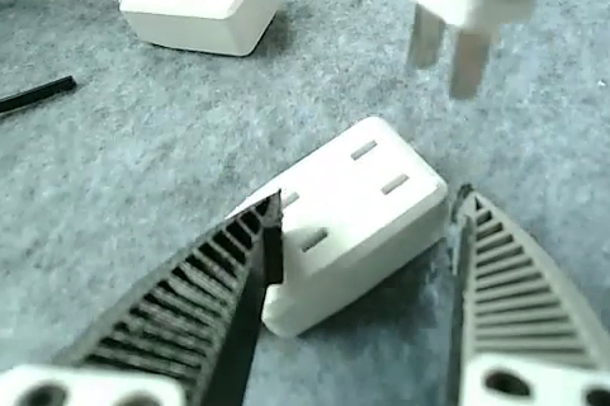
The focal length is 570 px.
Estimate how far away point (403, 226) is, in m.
0.121
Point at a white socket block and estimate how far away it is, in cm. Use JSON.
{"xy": [363, 201], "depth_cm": 12.5}
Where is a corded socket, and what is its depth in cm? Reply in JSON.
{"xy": [199, 4], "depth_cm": 18.1}
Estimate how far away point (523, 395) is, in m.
0.073
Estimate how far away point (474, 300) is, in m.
0.089
